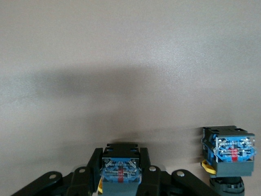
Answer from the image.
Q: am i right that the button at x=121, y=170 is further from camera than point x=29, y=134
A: no
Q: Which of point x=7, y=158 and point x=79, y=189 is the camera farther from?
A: point x=7, y=158
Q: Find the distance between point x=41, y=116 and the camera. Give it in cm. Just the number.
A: 16.5
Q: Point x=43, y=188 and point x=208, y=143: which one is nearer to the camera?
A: point x=43, y=188
